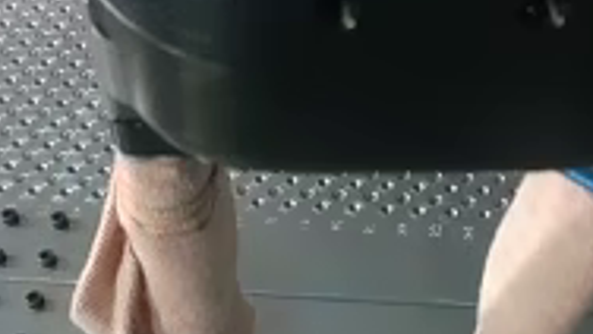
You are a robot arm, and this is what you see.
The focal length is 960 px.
nearest to cam (the point at (11, 140)|the point at (376, 278)) = point at (376, 278)
the point at (386, 307) observed depth (inches) = 20.3
the point at (23, 130) z distance from camera (inches) = 24.2
the point at (83, 124) depth value (inches) = 24.4
distance from the point at (23, 130) to the point at (376, 278) (inches) = 9.8
the point at (17, 4) distance from viewpoint (inches) = 27.9
d(the point at (17, 4), the point at (70, 58)) (inches) = 3.1
